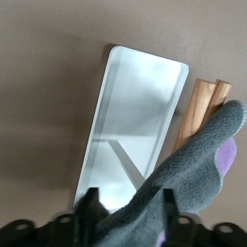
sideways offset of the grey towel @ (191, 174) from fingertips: 48 mm right
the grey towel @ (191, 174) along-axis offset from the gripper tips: 26 mm
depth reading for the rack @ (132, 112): 299 mm
